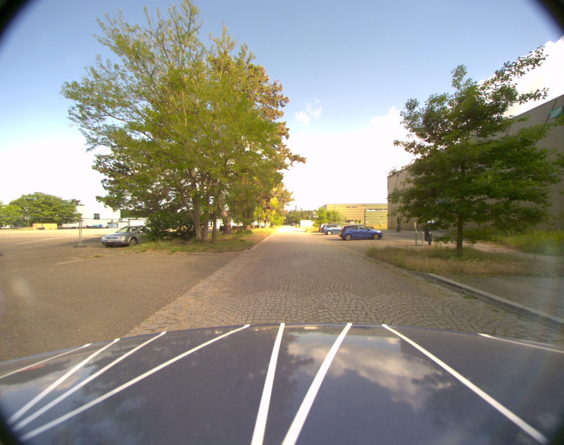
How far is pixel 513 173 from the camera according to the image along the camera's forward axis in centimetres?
652

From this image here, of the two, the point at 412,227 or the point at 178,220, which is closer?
the point at 178,220

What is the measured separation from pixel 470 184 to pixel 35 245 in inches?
1086

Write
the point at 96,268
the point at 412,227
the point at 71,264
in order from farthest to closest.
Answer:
the point at 412,227 > the point at 71,264 > the point at 96,268

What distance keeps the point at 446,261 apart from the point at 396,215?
271cm

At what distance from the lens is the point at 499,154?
6193 millimetres

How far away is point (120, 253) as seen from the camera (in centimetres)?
1169

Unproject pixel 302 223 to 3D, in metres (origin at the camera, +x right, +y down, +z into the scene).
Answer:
(7.67, -0.37, 76.84)

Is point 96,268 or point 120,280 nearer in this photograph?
point 120,280

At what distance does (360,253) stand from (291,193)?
127ft

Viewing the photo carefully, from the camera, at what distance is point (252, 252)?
12026 mm

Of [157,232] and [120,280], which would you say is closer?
[120,280]

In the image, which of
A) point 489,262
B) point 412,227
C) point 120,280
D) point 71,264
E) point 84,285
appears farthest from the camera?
point 412,227

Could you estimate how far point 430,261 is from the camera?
8.25 metres

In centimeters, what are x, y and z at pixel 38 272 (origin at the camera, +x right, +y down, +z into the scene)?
(-880, 173, 713)

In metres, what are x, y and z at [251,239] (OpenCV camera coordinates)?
(-2.85, 1.32, 17.89)

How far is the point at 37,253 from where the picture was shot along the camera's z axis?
1125 centimetres

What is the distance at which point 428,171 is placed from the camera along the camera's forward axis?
7.56 metres

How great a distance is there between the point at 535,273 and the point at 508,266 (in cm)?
137

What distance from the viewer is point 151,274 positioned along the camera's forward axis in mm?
6708

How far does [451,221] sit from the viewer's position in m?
7.34

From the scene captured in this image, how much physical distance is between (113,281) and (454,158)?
1116cm

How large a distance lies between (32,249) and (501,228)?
24970 millimetres
